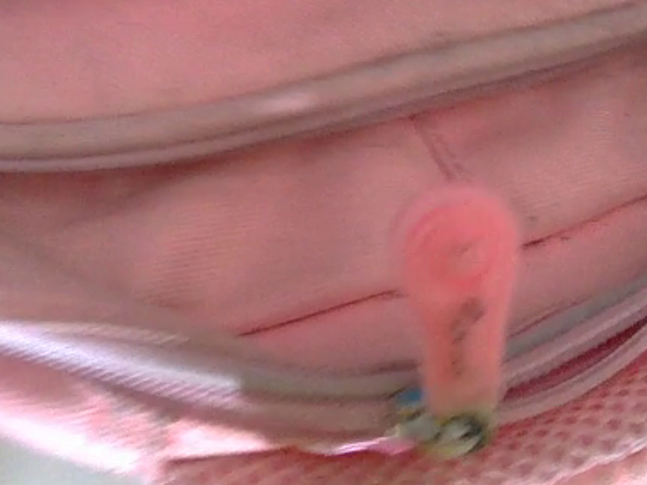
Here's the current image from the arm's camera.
Q: Guess how far the point at (632, 207) is from the lens. Answer in a sentence.
A: Seen from the camera, the point at (632, 207) lies at a depth of 5.2 inches.
Q: Tell me the distance from the viewpoint to the point at (521, 422). Answer in a sentence.
A: The point at (521, 422) has a depth from the camera of 4.4 inches.
Q: How long would a straight line from the point at (540, 116) to the point at (303, 87) be? Answer in a sentence.
A: Measured point to point, the point at (540, 116) and the point at (303, 87) are 2.0 inches apart.
